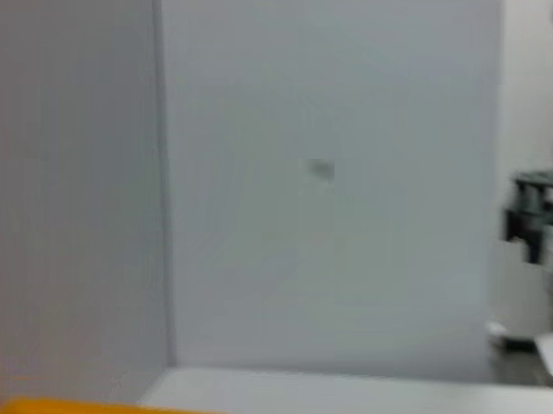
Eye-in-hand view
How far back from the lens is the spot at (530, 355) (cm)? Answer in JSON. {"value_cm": 306.3}
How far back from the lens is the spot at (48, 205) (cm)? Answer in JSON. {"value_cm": 60.7}
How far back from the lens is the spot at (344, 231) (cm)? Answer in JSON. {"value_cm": 86.3}
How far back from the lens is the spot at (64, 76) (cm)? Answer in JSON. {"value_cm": 63.3}
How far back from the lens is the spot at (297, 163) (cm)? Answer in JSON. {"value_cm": 85.6}
